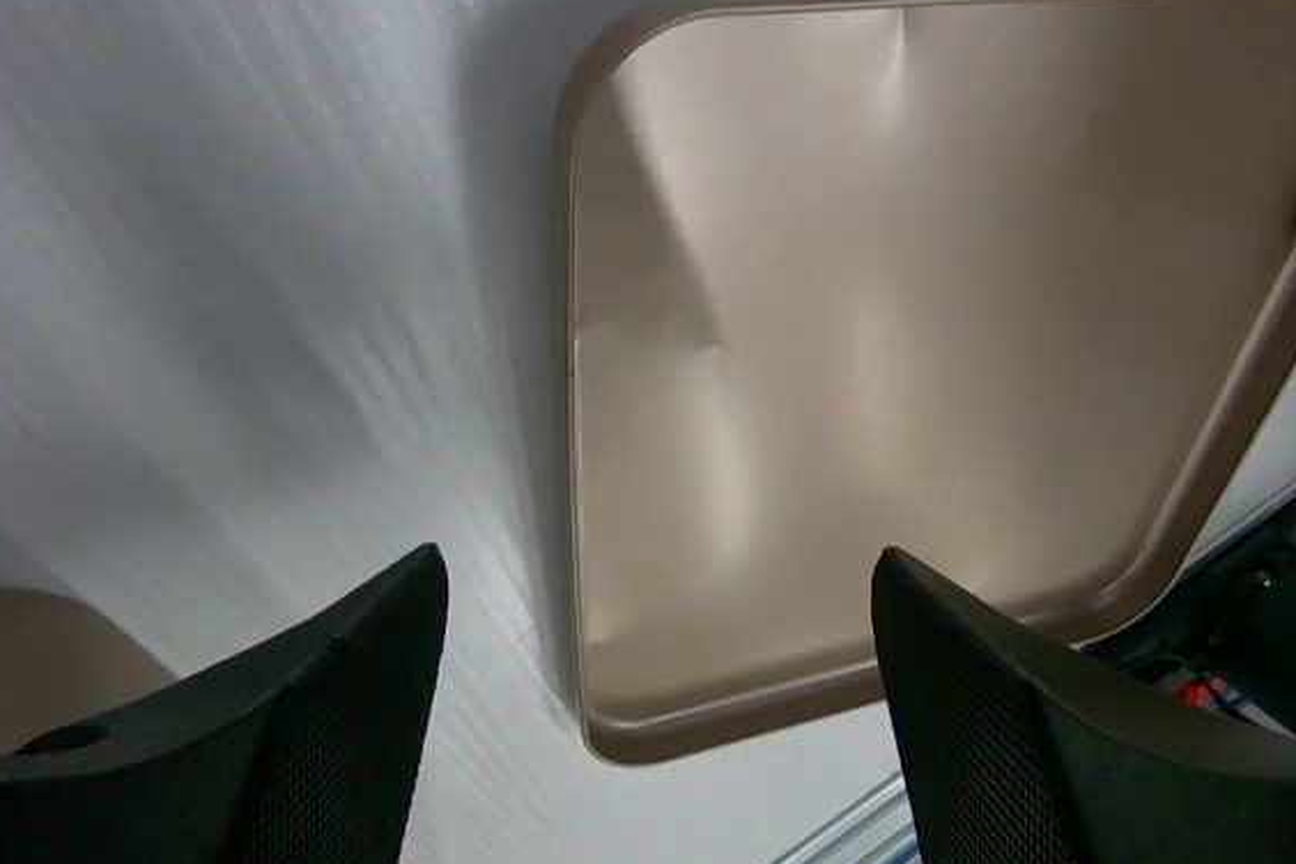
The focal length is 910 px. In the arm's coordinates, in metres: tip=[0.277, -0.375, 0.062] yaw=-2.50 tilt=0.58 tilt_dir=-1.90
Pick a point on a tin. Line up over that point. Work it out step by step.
Tin: at (33, 660)
Where the gripper would land: (558, 448)
Gap right in the image: about -0.091 m
Gap up in the image: about -0.001 m
Image right, in the arm's axes = (cos(yaw), sin(yaw)) = (cos(-2.50), sin(-2.50)) = (-0.801, -0.598)
Image up, in the arm's axes = (-sin(yaw), cos(yaw)) = (0.598, -0.801)
Move = gap right * image right + gap up * image up = -0.091 * (-0.801, -0.598) + (-0.001) * (0.598, -0.801) = (0.072, 0.055) m
Goal = tip + move = (0.277, -0.375) + (0.072, 0.055) = (0.349, -0.320) m
Distance to move = sqrt(0.072^2 + 0.055^2) = 0.091 m
Already lined up (within 0.02 m)? 0.091 >= 0.02, so no
